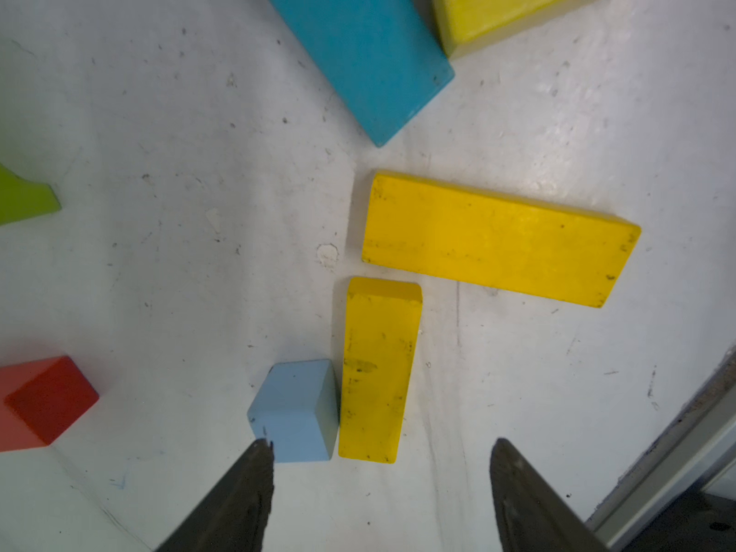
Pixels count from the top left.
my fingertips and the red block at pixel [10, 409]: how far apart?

162 mm

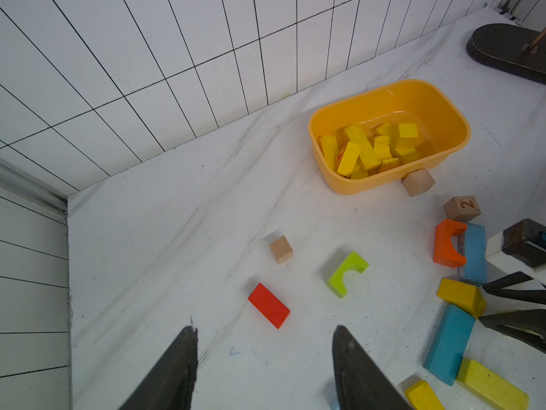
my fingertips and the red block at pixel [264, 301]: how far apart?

252 mm

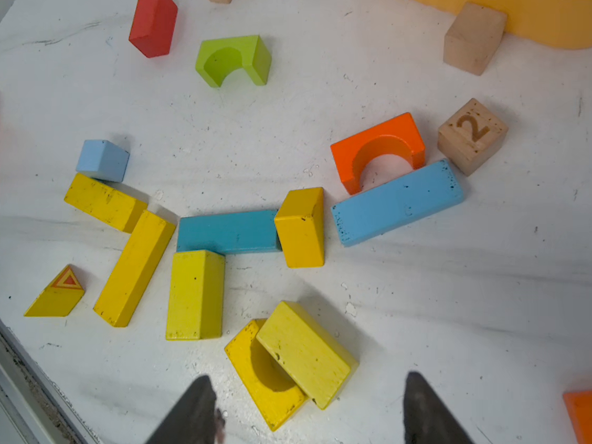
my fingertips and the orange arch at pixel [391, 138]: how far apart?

182 mm

